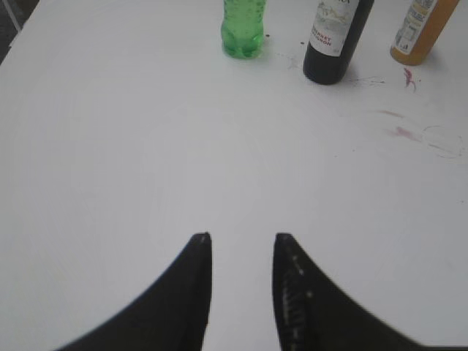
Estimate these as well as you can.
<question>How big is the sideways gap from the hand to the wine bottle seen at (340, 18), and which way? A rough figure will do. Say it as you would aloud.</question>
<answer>Right eleven centimetres</answer>
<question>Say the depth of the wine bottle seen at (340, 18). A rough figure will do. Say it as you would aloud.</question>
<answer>Forty-one centimetres</answer>
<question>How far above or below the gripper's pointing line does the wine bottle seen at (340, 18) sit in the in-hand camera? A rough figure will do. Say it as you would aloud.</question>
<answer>Up eight centimetres</answer>
